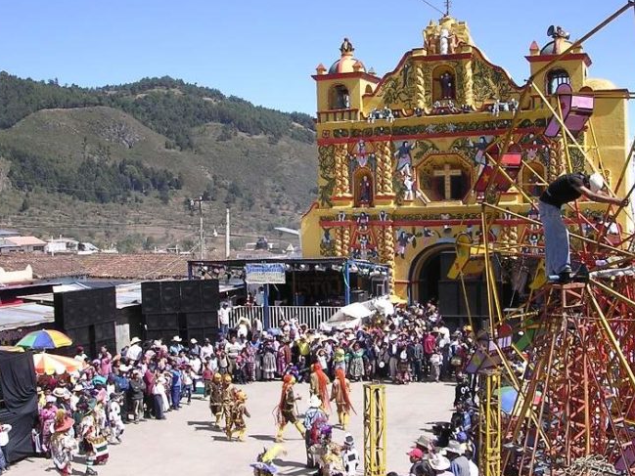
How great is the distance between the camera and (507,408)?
16564 mm

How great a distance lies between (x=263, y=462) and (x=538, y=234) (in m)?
10.6

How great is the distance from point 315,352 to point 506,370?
38.3ft

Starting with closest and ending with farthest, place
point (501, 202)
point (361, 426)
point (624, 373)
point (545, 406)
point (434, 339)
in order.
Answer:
point (624, 373) → point (545, 406) → point (361, 426) → point (434, 339) → point (501, 202)

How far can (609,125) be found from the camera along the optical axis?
103ft

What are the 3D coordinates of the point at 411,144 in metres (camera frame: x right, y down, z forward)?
(3.27, -3.27, 33.47)

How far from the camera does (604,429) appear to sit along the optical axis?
1266cm

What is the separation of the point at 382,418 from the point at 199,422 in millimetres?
10038

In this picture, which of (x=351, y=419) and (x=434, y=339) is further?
(x=434, y=339)

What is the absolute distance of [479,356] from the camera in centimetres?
1321

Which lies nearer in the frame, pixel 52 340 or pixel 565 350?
pixel 565 350

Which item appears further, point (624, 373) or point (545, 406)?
point (545, 406)

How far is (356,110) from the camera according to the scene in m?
34.0

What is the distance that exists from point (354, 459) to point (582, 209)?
1716cm

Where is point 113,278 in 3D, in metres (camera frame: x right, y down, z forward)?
(-9.09, 1.78, 43.28)

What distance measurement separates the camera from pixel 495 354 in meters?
13.1

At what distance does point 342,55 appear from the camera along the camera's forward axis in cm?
3490

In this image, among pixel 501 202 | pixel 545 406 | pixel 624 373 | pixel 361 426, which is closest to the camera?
pixel 624 373

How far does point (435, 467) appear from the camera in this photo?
1334 cm

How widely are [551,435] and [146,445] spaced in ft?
29.9

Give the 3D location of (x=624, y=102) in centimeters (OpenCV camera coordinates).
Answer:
(1001, -443, 3115)

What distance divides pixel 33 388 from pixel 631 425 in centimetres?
1078

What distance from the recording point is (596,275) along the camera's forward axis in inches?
437
